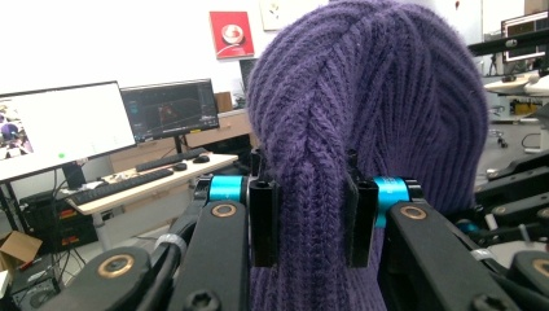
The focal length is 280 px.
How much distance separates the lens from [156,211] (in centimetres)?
174.3

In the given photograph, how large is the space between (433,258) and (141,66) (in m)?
3.122

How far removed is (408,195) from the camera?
0.286 feet

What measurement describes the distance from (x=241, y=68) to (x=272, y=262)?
3355mm

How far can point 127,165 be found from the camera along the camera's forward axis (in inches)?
87.89

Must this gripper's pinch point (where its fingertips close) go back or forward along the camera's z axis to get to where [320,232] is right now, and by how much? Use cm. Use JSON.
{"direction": "back", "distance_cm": 2.9}

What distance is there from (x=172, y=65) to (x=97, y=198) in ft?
6.691

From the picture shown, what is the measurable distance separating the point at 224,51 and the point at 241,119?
103.8 centimetres

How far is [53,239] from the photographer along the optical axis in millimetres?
2225

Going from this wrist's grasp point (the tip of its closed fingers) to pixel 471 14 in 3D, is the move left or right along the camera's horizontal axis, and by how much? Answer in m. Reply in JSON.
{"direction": "right", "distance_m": 3.038}

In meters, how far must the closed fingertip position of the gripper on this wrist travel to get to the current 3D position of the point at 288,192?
0.028

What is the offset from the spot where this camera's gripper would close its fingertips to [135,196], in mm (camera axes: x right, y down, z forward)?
(-625, 173, 1120)

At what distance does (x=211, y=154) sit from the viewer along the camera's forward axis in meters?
1.750

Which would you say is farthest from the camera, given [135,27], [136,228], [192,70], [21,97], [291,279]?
[192,70]

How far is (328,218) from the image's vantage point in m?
0.085

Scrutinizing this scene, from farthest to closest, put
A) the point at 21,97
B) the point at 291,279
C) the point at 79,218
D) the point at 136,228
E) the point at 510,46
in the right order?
the point at 79,218, the point at 136,228, the point at 21,97, the point at 510,46, the point at 291,279

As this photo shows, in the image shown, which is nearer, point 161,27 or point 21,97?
point 21,97

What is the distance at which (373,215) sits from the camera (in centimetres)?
8.5

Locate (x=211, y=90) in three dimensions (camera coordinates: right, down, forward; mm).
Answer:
(-416, -430, 1849)

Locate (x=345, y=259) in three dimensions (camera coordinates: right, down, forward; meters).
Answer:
(0.022, 0.033, 0.088)

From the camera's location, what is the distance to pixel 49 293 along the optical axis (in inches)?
49.59

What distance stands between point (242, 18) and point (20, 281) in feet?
10.226

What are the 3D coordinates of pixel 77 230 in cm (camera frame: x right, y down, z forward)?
(-162.3, 61.1, 228.7)

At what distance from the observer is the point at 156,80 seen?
9.243 ft

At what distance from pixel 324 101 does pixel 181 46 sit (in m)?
3.229

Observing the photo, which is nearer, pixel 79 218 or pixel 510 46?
pixel 510 46

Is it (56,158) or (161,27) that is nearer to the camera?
(56,158)
